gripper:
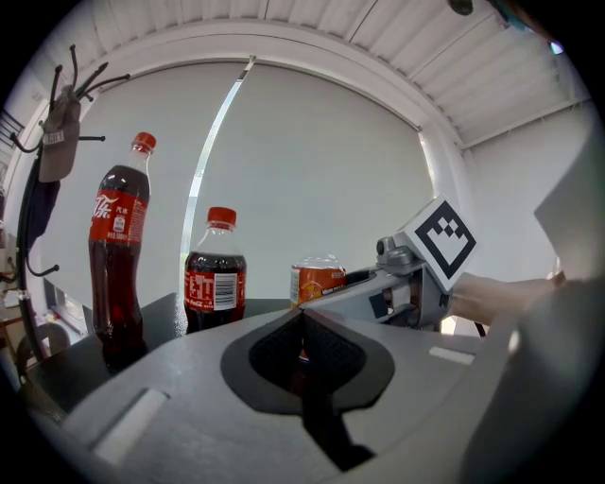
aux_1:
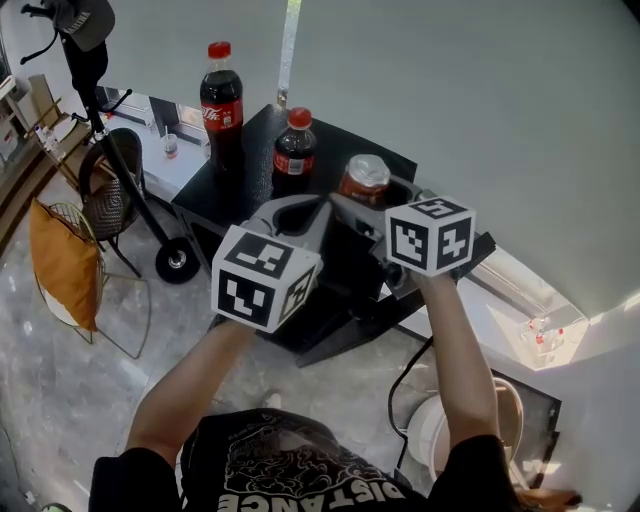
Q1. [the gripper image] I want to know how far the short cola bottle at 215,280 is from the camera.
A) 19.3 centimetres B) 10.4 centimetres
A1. B) 10.4 centimetres

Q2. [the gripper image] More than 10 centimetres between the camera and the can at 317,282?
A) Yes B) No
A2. A) Yes

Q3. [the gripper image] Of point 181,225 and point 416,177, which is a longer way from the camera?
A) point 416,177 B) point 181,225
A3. A) point 416,177

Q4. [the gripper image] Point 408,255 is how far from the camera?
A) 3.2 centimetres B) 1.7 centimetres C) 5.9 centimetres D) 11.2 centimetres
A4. D) 11.2 centimetres

